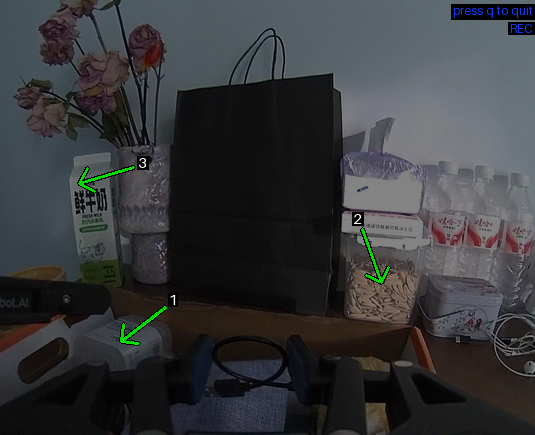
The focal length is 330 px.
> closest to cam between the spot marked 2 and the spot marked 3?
The spot marked 2.
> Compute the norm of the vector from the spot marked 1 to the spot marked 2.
Approximately 31.7 cm.
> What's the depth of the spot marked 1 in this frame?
Approximately 25.6 cm.
